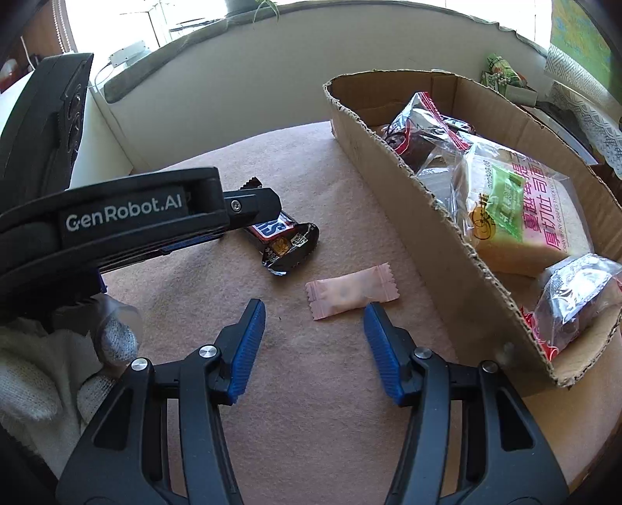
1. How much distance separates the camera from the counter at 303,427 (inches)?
3.6
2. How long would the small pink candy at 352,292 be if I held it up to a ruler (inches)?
1.9
